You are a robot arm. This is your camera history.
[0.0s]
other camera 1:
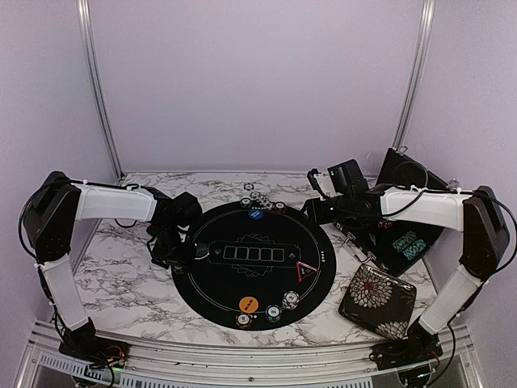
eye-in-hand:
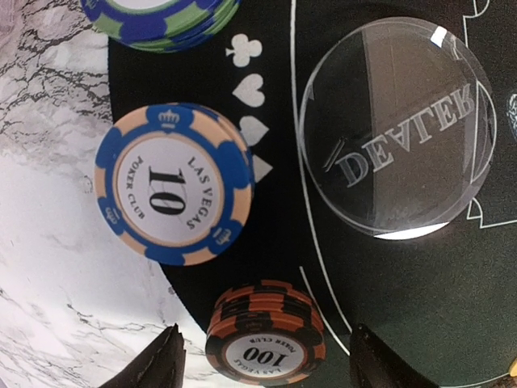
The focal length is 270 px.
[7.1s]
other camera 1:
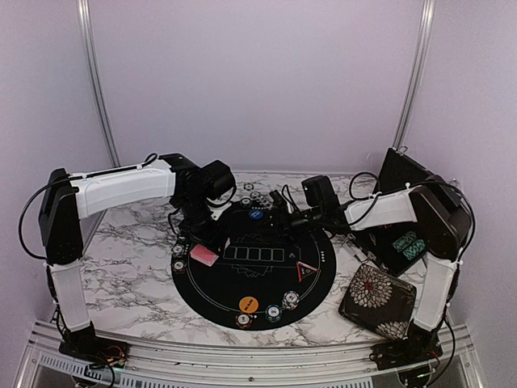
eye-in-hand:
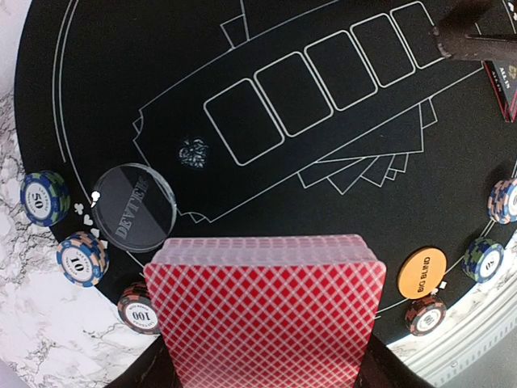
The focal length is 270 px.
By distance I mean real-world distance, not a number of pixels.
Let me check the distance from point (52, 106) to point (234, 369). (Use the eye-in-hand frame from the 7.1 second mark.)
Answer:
19.9 centimetres
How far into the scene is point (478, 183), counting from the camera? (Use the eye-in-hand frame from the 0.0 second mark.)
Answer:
6.7 centimetres
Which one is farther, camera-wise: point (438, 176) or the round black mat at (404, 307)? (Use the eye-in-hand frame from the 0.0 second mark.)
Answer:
The round black mat at (404, 307)
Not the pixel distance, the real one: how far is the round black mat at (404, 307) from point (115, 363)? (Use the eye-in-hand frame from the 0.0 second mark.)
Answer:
14.8 centimetres
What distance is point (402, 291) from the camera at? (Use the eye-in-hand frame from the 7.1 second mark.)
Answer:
19.9 centimetres
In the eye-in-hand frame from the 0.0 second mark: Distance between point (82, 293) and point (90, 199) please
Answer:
4.9 centimetres
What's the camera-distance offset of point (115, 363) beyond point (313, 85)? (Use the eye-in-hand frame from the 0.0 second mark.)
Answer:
5.4 centimetres
